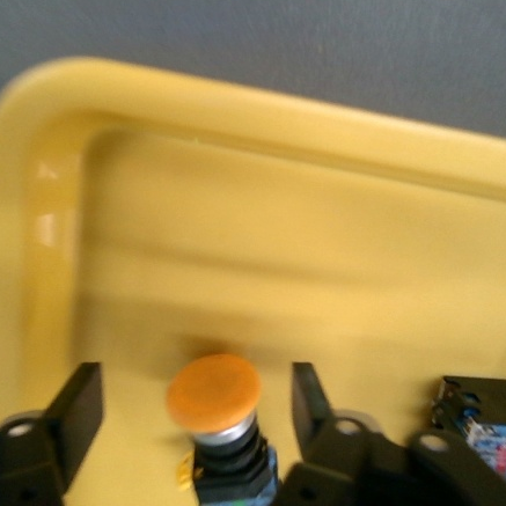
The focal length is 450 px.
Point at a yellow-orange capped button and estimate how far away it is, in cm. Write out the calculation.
Position in the image: (213, 393)
Opposite edges: (166, 397), (261, 390)
Size in the image = √((261 - 166)² + (397 - 390)²) = 95 px
True size ≈ 3.8 cm
Distance = focal length × true size / size in the image = 450 × 3.8 / 95 = 18.0 cm
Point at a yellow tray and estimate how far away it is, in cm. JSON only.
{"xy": [189, 183], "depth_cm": 17.0}
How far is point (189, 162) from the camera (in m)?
0.167
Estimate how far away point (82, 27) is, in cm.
15.5
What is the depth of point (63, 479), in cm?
11.9
